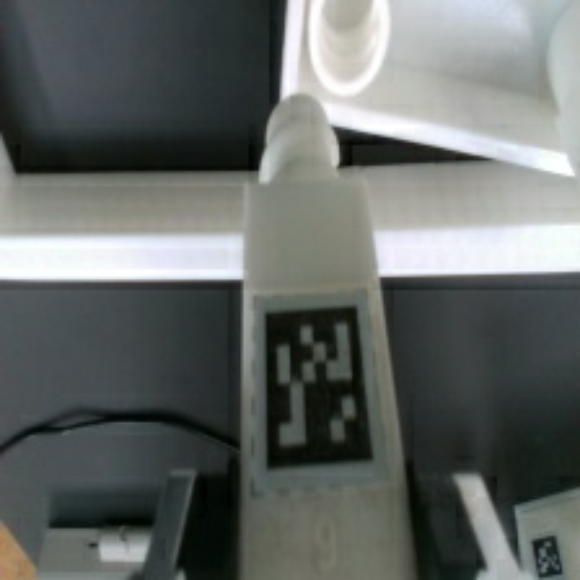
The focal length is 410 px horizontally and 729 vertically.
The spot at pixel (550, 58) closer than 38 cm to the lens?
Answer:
Yes
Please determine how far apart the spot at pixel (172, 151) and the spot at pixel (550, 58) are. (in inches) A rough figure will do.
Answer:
8 in
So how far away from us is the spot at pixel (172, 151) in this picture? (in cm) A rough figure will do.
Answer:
23 cm
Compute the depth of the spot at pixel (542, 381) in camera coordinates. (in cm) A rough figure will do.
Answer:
31 cm
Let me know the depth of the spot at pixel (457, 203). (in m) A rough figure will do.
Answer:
0.21 m
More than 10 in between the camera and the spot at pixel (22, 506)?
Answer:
Yes
